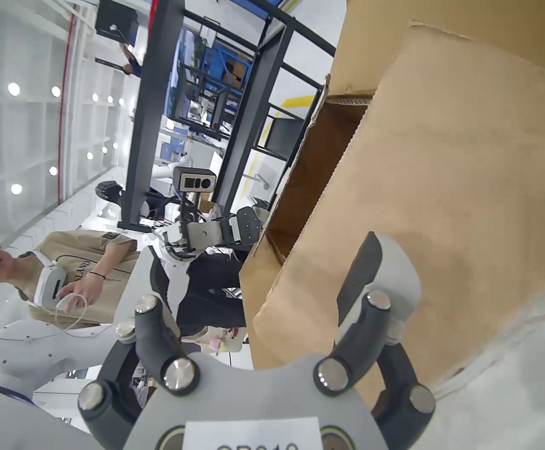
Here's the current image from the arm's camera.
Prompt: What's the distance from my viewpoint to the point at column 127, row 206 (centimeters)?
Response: 67.3cm

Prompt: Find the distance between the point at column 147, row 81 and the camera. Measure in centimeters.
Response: 54.3cm

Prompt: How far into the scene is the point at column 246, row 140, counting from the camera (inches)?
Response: 27.2in

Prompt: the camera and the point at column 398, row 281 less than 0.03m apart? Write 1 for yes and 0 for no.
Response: 0

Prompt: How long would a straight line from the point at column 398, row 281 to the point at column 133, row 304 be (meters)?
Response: 0.103m

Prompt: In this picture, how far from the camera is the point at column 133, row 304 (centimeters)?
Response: 8.2cm

